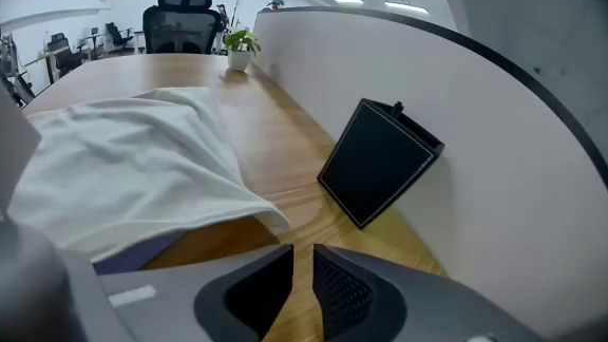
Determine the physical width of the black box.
approx. 0.09 metres
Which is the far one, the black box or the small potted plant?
the small potted plant
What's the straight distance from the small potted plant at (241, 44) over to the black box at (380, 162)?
approx. 0.56 metres
